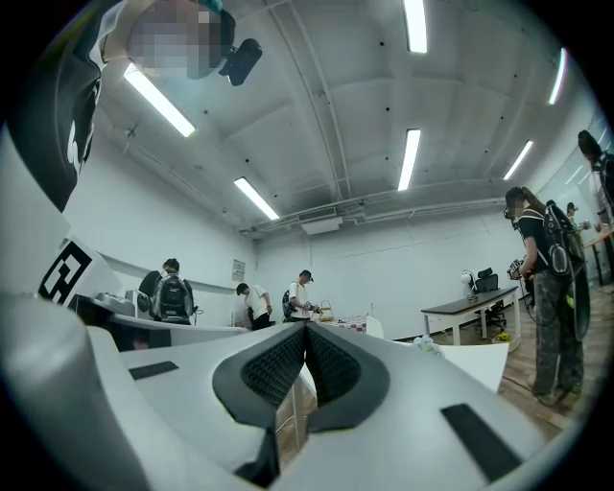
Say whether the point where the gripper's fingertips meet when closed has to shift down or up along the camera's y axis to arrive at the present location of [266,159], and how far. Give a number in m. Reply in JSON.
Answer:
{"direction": "up", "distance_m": 1.644}

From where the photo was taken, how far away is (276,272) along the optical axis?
3962 mm

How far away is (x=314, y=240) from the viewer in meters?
3.919

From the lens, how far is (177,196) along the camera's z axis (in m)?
2.156

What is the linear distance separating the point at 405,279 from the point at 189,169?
16.299ft

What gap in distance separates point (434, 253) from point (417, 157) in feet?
7.319

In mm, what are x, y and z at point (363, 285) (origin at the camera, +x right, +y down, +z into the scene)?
(1270, 868, 3174)

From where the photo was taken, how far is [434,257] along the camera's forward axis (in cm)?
276.3

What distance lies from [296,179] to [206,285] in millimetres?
2881

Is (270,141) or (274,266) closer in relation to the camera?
(270,141)

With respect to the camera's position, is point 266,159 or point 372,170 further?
point 372,170

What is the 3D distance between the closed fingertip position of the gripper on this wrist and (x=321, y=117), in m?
2.613

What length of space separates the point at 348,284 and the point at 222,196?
138.45 inches

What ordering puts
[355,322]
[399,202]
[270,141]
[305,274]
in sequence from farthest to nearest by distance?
[399,202]
[305,274]
[270,141]
[355,322]

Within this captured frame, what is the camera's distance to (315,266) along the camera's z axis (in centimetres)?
368.2

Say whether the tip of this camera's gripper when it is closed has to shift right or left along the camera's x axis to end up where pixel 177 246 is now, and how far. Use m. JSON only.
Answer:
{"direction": "left", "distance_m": 2.343}

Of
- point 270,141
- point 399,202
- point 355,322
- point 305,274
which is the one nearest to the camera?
point 355,322

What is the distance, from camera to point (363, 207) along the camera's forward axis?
3150 millimetres

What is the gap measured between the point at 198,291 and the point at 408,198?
526.2 cm

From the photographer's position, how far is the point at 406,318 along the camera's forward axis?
261.7 centimetres

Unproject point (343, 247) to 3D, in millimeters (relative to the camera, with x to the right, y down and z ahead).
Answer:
(903, 1, 3593)

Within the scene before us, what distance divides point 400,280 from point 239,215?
4.100m

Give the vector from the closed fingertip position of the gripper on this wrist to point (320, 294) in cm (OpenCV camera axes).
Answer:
(31.4, 109.1, 330.3)

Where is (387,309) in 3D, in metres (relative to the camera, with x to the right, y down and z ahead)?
(1.746, 1.362, 2.835)

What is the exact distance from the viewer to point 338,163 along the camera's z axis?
2575 mm

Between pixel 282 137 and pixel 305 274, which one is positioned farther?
pixel 305 274

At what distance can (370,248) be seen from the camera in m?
3.373
